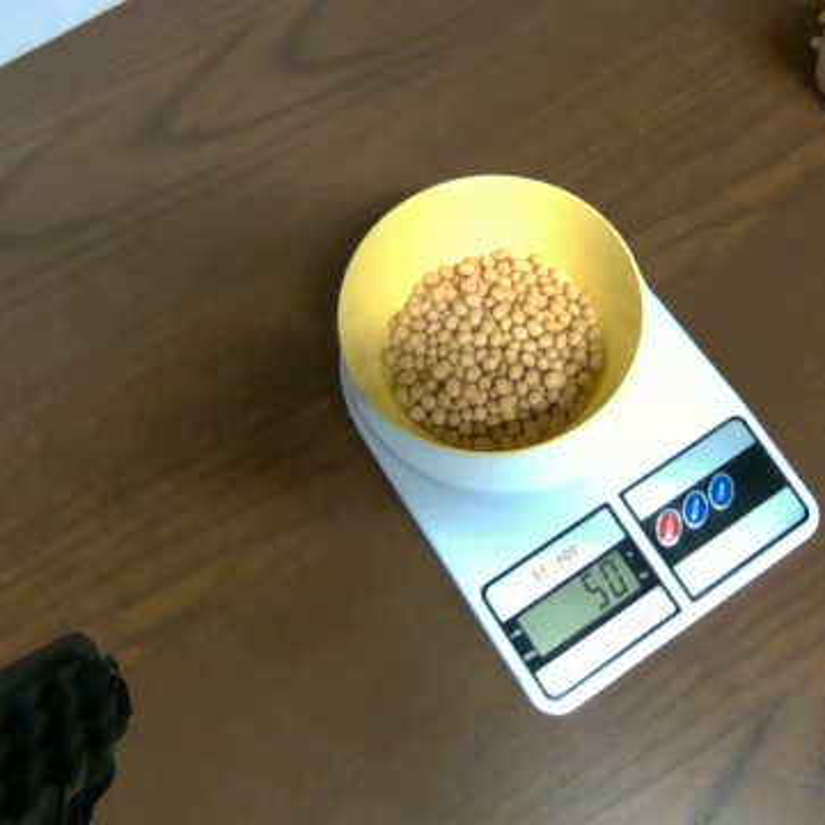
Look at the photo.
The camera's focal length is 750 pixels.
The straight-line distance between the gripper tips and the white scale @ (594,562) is twenty-three centimetres.
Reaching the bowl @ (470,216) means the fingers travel zero centimetres left, one centimetre up and twenty-six centimetres forward.
